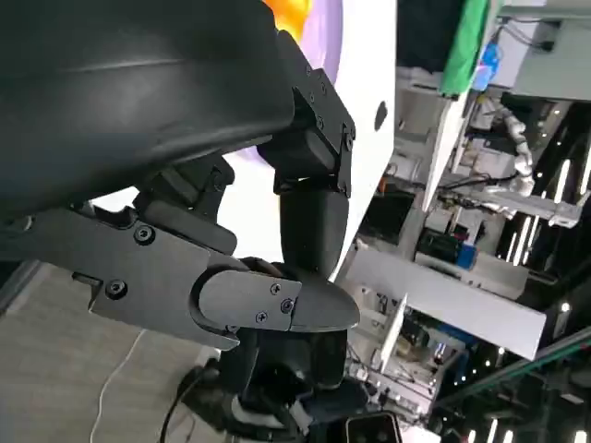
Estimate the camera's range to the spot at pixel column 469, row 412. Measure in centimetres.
451.2 cm

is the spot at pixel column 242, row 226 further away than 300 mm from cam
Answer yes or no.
yes

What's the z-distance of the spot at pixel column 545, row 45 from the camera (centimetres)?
135.2 cm

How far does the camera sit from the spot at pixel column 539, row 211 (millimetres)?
2422 mm

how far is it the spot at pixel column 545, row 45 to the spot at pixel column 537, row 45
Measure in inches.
0.9 in

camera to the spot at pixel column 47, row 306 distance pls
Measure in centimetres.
97.9 cm

